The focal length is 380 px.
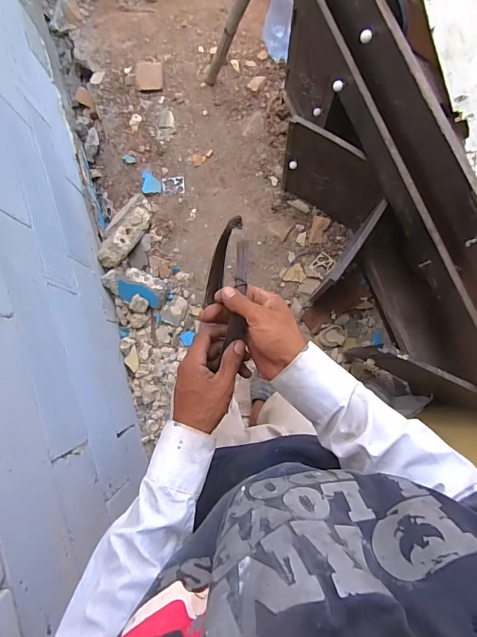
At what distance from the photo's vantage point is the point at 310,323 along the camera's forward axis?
5.133ft

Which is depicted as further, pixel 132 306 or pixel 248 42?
pixel 248 42

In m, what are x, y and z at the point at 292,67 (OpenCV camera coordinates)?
(0.207, -0.969, 1.450)

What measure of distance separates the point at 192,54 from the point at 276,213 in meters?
0.942

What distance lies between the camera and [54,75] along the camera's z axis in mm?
1849

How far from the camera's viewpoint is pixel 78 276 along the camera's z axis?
50.38 inches

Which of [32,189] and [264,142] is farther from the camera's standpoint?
[264,142]

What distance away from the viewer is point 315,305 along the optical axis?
61.04 inches

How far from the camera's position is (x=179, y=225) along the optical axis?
1.638 metres

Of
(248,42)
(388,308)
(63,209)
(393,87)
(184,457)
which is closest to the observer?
(184,457)

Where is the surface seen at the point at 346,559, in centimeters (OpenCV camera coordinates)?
(6.6, 14.7, 24.0)

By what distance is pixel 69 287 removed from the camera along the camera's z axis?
1.177m

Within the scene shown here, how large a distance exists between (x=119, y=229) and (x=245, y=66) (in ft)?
3.271

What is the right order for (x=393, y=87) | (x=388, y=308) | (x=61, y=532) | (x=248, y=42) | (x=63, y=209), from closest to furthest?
(x=61, y=532) → (x=393, y=87) → (x=63, y=209) → (x=388, y=308) → (x=248, y=42)

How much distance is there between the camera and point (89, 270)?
1437mm

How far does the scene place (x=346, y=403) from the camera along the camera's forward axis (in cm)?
40.4

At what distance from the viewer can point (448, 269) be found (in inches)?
35.86

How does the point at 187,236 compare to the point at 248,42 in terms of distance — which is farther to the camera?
the point at 248,42

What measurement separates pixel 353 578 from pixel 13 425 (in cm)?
69.7

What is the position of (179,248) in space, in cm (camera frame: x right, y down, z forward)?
(-25.8, -30.3, 162.2)

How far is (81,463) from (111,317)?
70.9 cm

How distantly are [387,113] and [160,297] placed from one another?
100.1 cm

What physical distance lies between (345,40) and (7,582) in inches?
52.64
